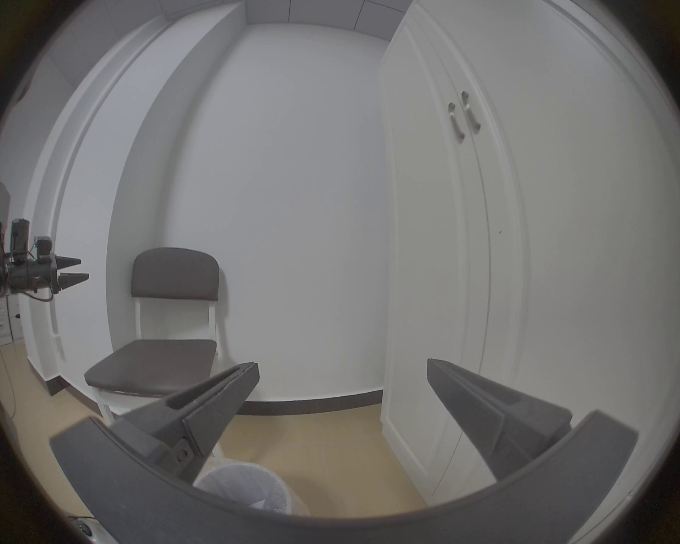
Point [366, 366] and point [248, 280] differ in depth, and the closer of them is point [248, 280].
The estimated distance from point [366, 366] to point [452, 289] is 0.677m.
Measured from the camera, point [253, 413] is 0.721m away.
